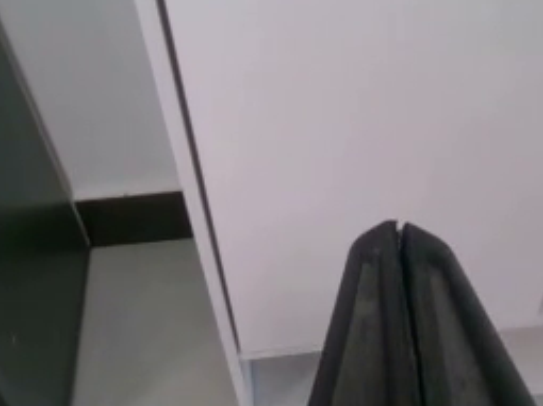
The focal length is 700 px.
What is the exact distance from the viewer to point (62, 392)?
0.662m

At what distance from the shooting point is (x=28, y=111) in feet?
2.241

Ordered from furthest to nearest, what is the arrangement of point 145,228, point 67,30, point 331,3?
1. point 145,228
2. point 67,30
3. point 331,3

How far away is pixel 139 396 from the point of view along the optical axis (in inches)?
27.04

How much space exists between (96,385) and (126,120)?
0.870ft

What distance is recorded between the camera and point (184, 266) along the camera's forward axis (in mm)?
797

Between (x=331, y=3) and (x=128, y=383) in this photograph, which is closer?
(x=331, y=3)

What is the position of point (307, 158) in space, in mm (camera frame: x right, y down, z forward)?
(22, -25, 417)

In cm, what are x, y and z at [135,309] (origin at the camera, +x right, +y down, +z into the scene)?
(-14.5, 11.7, 76.1)

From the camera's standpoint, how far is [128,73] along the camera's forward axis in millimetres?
672

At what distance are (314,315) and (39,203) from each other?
1.008 feet

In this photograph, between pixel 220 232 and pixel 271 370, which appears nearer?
pixel 220 232

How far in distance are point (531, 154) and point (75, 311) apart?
1.644 ft

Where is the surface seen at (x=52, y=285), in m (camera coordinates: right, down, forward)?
(-0.208, 0.081, 0.683)

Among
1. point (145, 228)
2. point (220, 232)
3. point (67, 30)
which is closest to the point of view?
point (220, 232)

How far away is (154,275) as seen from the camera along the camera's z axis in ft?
2.597

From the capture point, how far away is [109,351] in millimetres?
726

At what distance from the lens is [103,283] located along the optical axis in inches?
31.09

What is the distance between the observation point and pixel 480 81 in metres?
0.388

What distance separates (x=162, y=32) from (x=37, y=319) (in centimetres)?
36.9

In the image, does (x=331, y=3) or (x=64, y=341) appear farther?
(x=64, y=341)

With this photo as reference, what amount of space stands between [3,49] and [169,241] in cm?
27.6

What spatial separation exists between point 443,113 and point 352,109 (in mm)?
54
